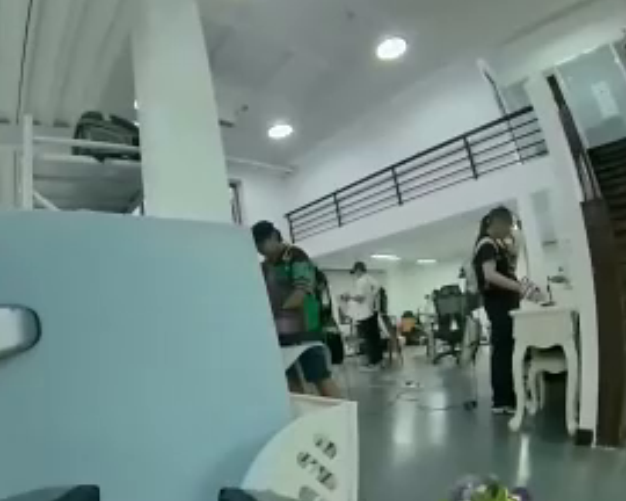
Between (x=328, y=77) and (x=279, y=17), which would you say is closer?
(x=279, y=17)

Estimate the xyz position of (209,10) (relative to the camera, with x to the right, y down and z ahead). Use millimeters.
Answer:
(-1162, -3477, 4602)

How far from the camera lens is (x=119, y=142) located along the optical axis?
1283 mm

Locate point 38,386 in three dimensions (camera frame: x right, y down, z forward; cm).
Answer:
(-13.5, 6.8, 13.1)

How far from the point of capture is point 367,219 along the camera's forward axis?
763.2 cm

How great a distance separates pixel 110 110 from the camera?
6.613ft

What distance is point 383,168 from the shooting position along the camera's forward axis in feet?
24.710

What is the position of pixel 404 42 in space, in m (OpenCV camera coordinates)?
(1.694, -3.386, 5.960)

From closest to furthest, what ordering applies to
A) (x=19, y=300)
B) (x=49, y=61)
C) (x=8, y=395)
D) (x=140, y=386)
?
(x=8, y=395) → (x=19, y=300) → (x=140, y=386) → (x=49, y=61)

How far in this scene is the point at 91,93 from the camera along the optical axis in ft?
6.484

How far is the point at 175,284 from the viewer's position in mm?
213

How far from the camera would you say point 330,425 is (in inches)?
9.27

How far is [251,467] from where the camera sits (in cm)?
18.8

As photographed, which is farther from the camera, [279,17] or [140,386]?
[279,17]

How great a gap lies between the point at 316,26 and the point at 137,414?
653.6 centimetres

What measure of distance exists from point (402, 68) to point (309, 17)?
2.368 metres

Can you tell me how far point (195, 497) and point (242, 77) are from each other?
7.041 m

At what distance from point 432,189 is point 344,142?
7.494ft

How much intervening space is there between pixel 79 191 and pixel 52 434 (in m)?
1.634

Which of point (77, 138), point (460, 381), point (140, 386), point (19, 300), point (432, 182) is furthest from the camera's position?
point (432, 182)

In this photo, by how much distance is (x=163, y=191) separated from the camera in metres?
1.155

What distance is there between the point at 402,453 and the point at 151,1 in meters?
2.770

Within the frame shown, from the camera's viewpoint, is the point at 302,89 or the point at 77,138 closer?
the point at 77,138
